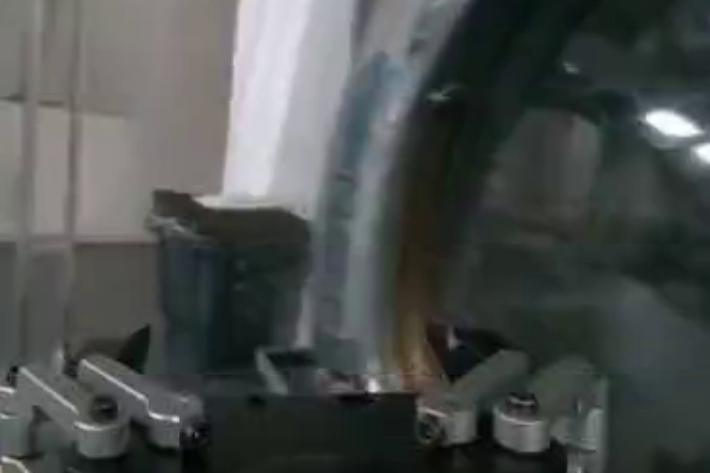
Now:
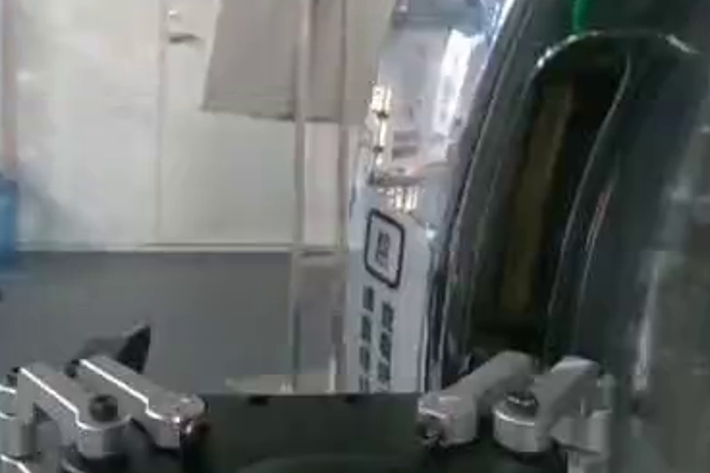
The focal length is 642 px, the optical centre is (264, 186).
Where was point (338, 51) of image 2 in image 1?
[72, 36]
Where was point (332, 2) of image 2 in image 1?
out of view
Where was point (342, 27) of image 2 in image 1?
[77, 13]
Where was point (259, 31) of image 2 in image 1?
out of view
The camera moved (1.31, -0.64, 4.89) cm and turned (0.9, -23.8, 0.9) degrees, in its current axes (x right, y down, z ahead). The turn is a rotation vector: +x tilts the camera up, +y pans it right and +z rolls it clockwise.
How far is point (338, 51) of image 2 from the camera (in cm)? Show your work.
Match in image 1: (72, 36)
Lens distortion: small
Corrected for the turn = (72, 36) rotated by (-0.9, 23.8, -0.9) degrees = (343, 53)
Disparity in x = 343 − 338 = 5 px, too small to triangulate
Depth ≈ 129.9 cm
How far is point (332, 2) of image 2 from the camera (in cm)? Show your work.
Match in image 1: out of view, so can't triangulate
Depth ≈ 126.2 cm
